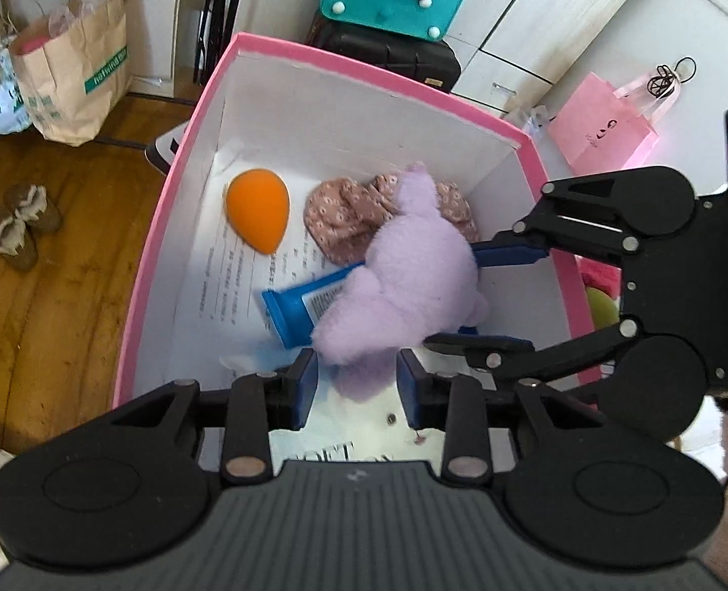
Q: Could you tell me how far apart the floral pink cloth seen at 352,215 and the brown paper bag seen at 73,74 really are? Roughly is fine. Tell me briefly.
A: The distance is about 81 cm.
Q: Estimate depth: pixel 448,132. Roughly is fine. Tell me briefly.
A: I'd say 23 cm.
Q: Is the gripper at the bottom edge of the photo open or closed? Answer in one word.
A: Open
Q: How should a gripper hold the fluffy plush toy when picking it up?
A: gently, around its soft body
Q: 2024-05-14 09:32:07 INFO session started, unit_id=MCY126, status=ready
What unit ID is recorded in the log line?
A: MCY126
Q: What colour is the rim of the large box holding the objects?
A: pink
